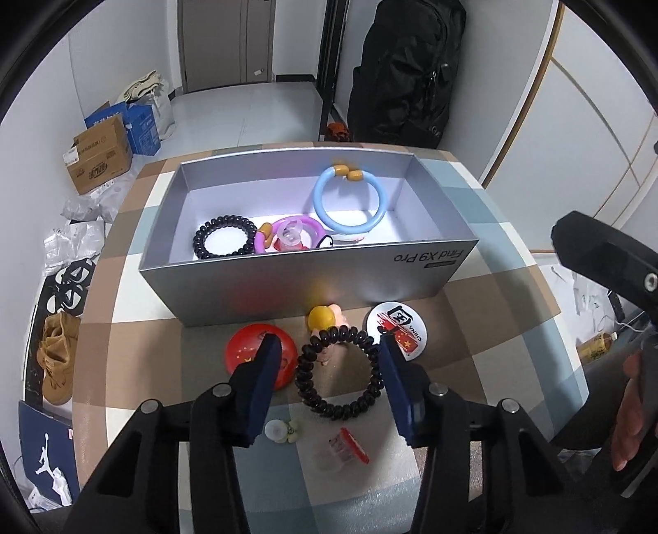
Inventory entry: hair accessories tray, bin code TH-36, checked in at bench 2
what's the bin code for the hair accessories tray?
The bin code is TH-36.
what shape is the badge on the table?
Round
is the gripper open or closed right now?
Open
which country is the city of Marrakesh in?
Marrakesh is in Morocco.
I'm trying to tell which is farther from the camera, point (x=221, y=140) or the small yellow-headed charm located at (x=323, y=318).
point (x=221, y=140)
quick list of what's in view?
Grey box, hair ties, badge, small charms, checked tablecloth, backpack, cartons, shoes
